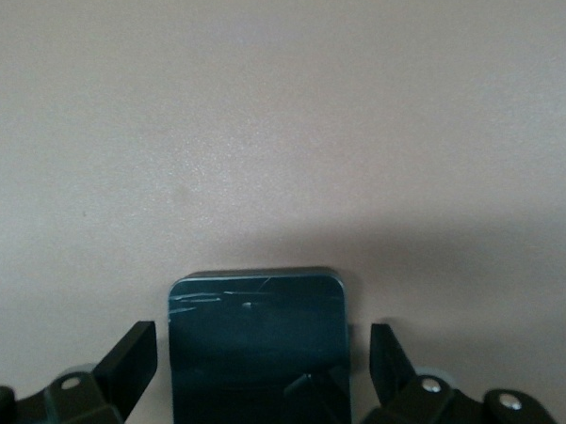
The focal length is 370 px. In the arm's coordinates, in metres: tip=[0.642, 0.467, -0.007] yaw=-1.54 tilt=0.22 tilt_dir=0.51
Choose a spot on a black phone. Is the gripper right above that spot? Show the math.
Black phone: at (258, 324)
Going straight down, the gripper lands at: (266, 332)
Gap right in the picture ≈ -0.001 m
Gap up in the picture ≈ 0.007 m
Picture right, in the arm's axes = (cos(yaw), sin(yaw)) = (cos(-1.54), sin(-1.54)) = (0.031, -1.000)
Picture up, in the arm's axes = (-sin(yaw), cos(yaw)) = (1.000, 0.031)
Move = gap right × picture right + gap up × picture up = -0.001 × (0.031, -1.000) + 0.007 × (1.000, 0.031) = (0.007, 0.001) m
New position = tip + move = (0.642, 0.467) + (0.007, 0.001) = (0.649, 0.468) m
Length of the move = √(0.007² + 0.001²) = 0.007 m
Lined up (within 0.02 m)? 0.007 < 0.02, so yes
